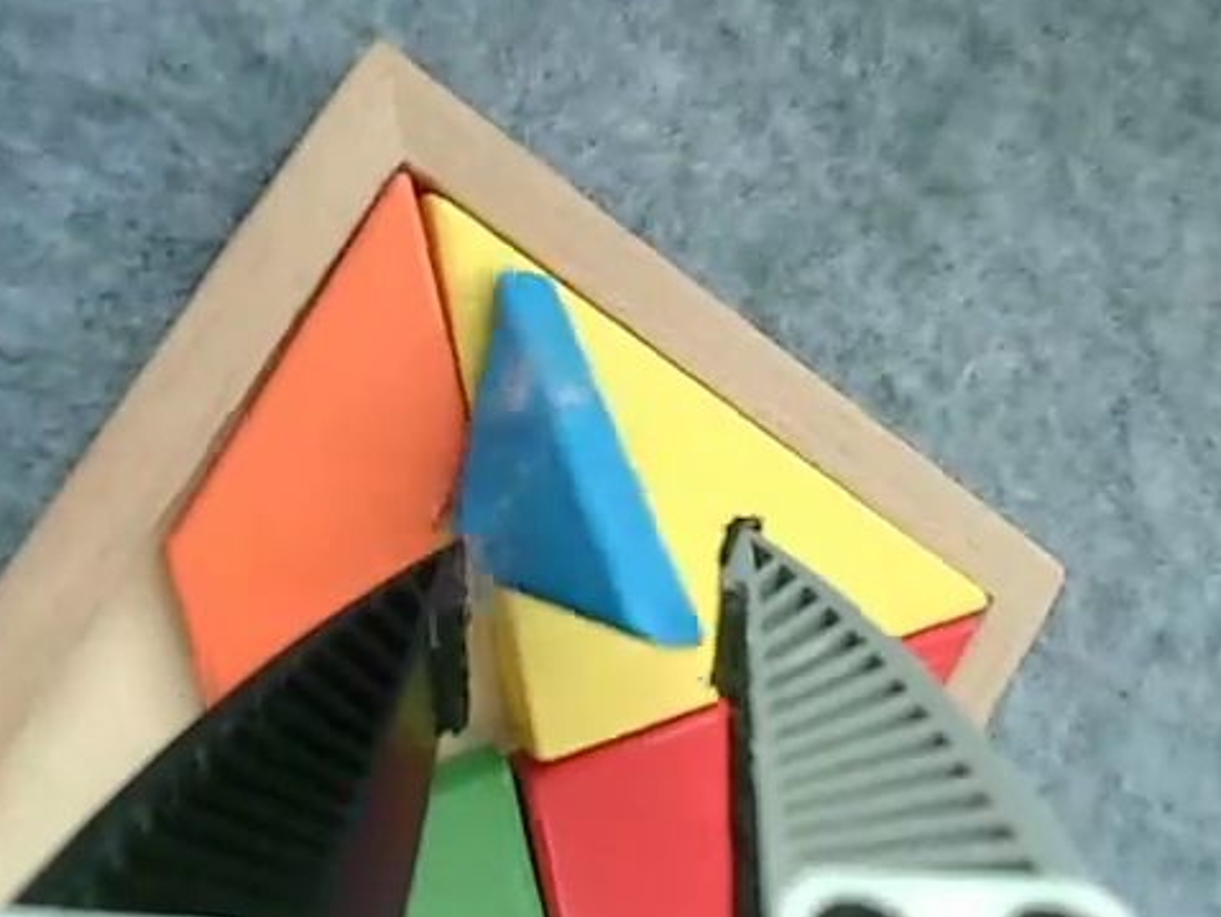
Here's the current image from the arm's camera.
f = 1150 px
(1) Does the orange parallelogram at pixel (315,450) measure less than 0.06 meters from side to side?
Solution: yes
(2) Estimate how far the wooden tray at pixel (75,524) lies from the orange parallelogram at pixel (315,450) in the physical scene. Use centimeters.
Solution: around 2.6 centimeters
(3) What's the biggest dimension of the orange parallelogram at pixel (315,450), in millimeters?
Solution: around 50 millimeters
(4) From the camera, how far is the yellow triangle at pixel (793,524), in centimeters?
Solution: around 14.6 centimeters
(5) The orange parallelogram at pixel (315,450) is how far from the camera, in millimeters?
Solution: around 128 millimeters
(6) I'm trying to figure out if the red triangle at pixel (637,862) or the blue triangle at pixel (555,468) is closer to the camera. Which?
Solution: the blue triangle
